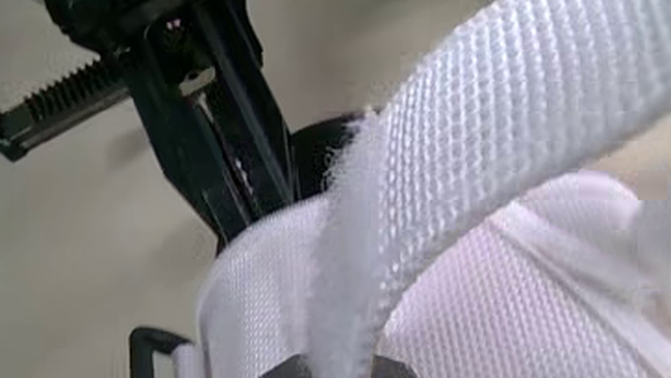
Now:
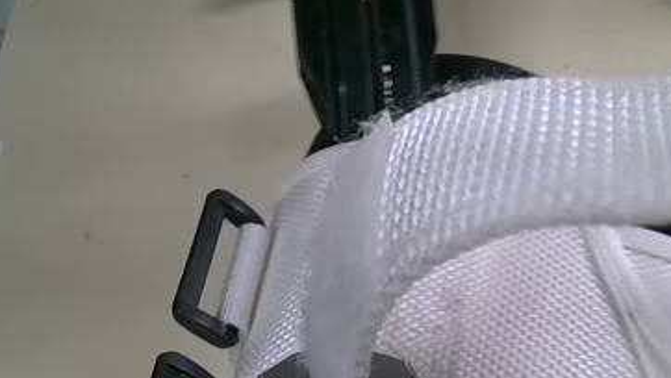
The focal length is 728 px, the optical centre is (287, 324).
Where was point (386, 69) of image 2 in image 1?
[239, 164]
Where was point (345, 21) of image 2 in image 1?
[190, 139]
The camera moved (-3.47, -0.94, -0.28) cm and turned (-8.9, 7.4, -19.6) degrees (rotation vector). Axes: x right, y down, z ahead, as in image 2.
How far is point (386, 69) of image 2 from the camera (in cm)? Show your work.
Match in image 1: (239, 164)
Lens distortion: small
Without the rotation = (239, 164) rotated by (8.9, -7.4, 19.6) degrees = (221, 16)
Shift in x = 221 - 386 = -165 px
Pixels from centre = 221 - 287 = -66 px
Depth = (focal length · move right - pixels from centre · move ahead) / shift = (728 · (-3.47) - (-66) · (-0.28)) / (-165) = (-2526.16 - 18.48) / (-165) = -2544.64 / (-165) = 15.4 cm
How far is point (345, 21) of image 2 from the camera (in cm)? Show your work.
Match in image 1: (190, 139)
Lens distortion: small
Without the rotation = (190, 139) rotated by (8.9, -7.4, 19.6) degrees = (180, -32)
Shift in x = 180 - 345 = -165 px
Pixels from centre = 180 - 287 = -107 px
Depth = (focal length · move right - pixels from centre · move ahead) / shift = (728 · (-3.47) - (-107) · (-0.28)) / (-165) = (-2526.16 - 29.96) / (-165) = -2556.12 / (-165) = 15.5 cm
